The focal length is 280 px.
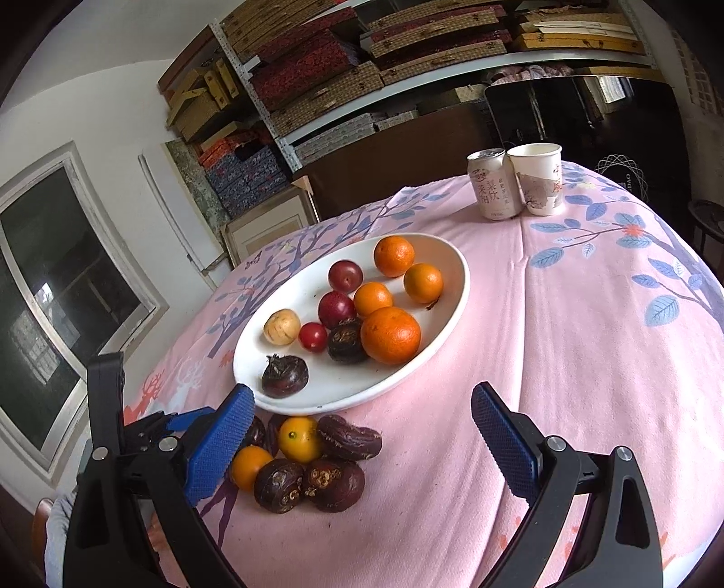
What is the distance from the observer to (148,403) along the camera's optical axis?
0.361 meters

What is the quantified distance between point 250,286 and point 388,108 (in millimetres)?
1037

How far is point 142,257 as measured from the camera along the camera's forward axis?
106.9 centimetres

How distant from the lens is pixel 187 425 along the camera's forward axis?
22.7 centimetres

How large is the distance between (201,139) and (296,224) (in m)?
0.951

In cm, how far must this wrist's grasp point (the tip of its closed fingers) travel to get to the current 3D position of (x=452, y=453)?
7.4

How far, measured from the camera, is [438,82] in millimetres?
855

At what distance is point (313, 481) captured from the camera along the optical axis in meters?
0.148

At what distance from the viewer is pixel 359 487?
0.471 ft

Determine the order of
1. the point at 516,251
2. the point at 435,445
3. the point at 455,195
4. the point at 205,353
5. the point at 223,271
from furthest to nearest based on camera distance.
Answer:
1. the point at 223,271
2. the point at 455,195
3. the point at 205,353
4. the point at 516,251
5. the point at 435,445

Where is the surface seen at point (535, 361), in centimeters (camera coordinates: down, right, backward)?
(3.6, 11.7, -16.3)

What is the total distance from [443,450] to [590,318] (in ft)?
0.471

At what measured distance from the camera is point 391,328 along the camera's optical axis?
196 mm

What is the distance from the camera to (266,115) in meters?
1.015

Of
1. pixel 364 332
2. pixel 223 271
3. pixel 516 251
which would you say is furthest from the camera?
pixel 223 271

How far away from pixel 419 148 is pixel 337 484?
113.7 cm

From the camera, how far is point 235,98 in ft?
3.408

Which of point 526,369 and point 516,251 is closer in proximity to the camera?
point 526,369

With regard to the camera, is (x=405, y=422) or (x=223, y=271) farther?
(x=223, y=271)

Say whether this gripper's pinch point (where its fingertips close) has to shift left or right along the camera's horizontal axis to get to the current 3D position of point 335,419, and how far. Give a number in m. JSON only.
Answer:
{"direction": "left", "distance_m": 0.019}

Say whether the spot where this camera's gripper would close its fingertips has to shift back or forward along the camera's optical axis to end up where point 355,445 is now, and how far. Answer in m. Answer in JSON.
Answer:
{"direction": "forward", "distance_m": 0.023}

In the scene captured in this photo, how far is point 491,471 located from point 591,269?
19.1 cm

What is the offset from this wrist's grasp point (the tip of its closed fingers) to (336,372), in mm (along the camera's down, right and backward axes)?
(19, -25, -109)

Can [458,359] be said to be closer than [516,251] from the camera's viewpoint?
Yes

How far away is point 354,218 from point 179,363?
17.49 inches

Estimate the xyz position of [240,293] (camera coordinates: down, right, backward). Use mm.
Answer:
(-32, -260, -547)

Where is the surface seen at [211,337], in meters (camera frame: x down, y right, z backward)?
(0.052, -0.272, -0.442)
